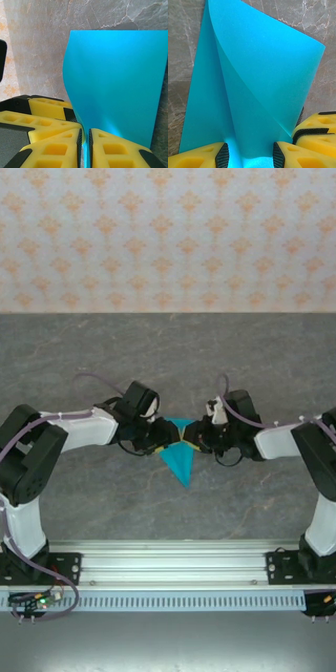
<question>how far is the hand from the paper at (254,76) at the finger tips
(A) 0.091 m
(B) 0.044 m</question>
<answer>B</answer>
